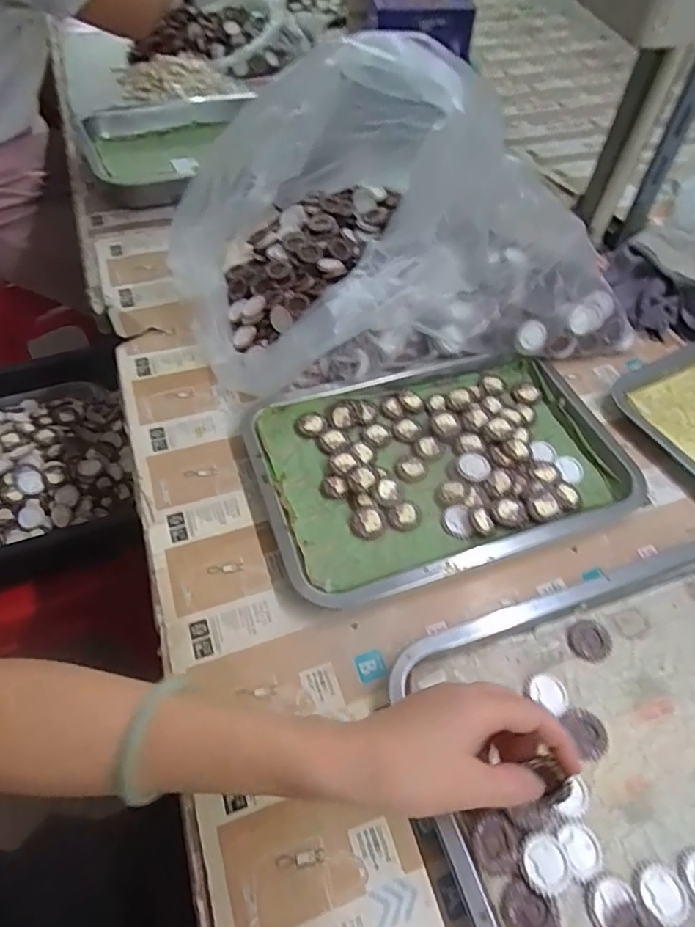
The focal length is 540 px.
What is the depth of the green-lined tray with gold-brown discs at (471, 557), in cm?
47.3
